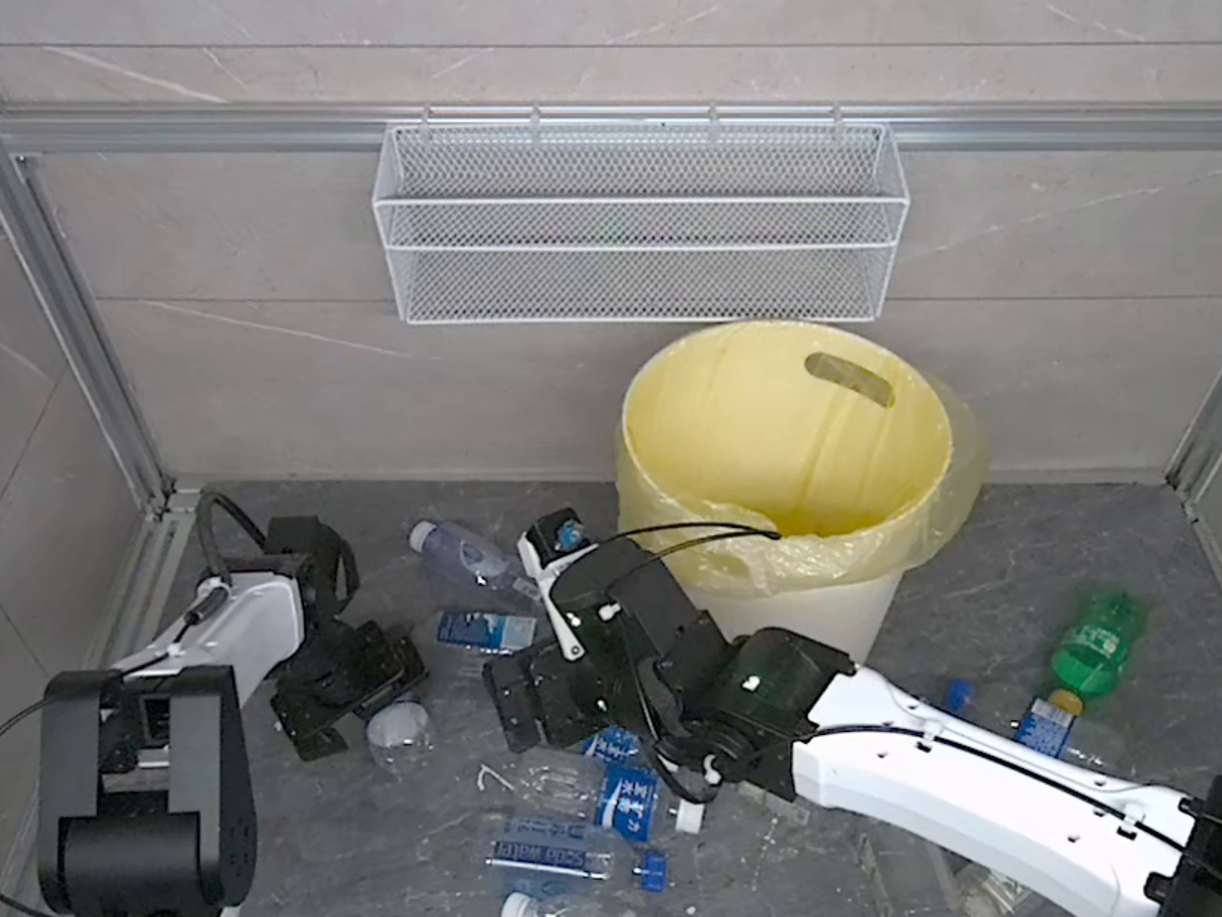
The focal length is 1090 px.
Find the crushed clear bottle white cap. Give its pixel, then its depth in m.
(522, 916), 0.880 m
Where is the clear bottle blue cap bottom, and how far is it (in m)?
(534, 841), 0.885 m
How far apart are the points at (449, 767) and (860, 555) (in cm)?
44.3
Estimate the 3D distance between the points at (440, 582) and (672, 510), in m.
0.41
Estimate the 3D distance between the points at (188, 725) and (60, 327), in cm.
69.0
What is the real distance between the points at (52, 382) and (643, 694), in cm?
79.0
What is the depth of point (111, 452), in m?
1.19
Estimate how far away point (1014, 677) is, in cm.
106.5
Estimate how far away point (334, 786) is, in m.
0.99
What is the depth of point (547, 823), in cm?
90.6
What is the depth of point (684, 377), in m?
0.95
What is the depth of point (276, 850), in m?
0.95
